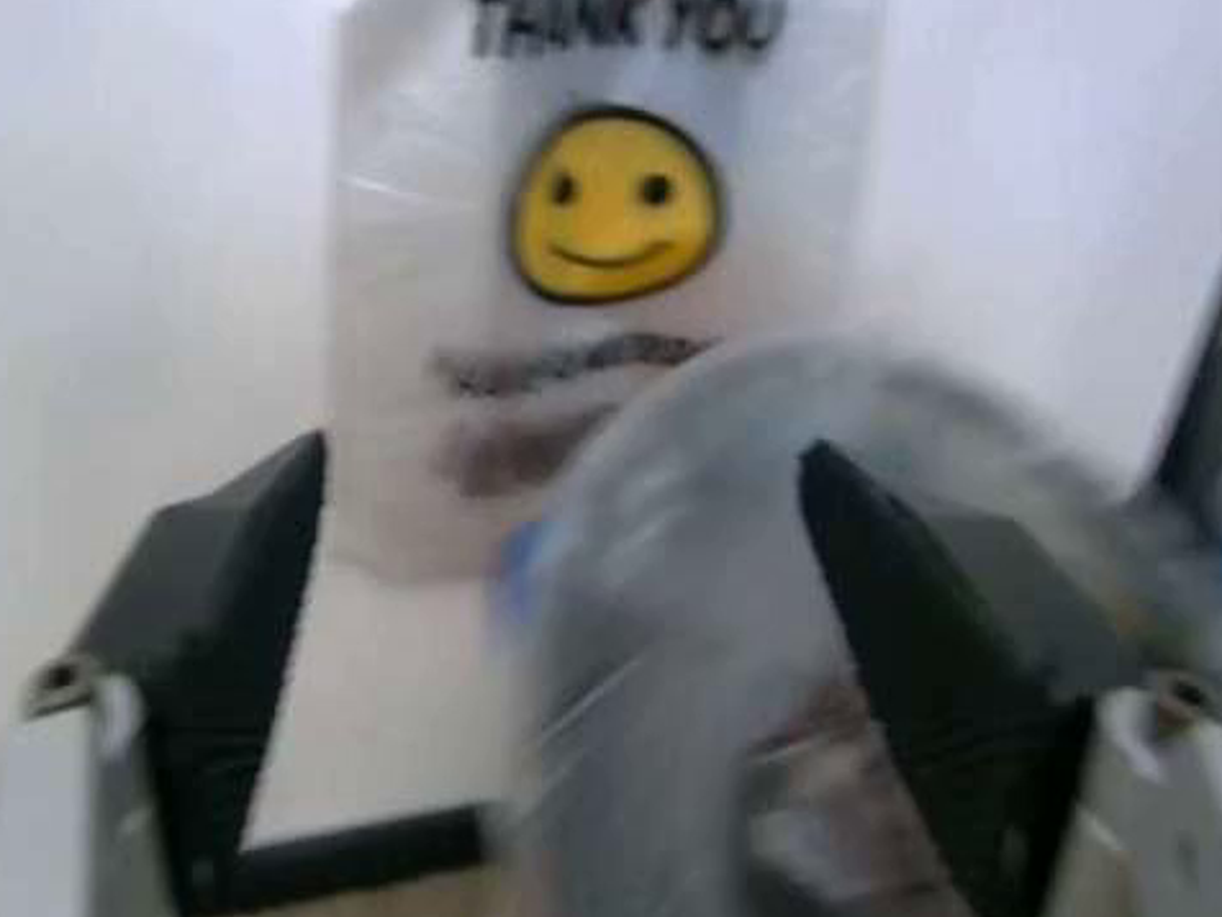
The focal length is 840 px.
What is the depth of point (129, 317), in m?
0.45
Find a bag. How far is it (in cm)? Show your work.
Position in the image: (607, 88)
Edge pixels: (332, 220), (851, 220)
Size in the image = 851 - 332 = 519 px
Actual size ~ 31.0 cm
Distance = focal length * actual size / size in the image = 840 * 31.0 / 519 = 50.2 cm
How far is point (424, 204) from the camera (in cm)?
45.0
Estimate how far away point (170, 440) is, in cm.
48.3
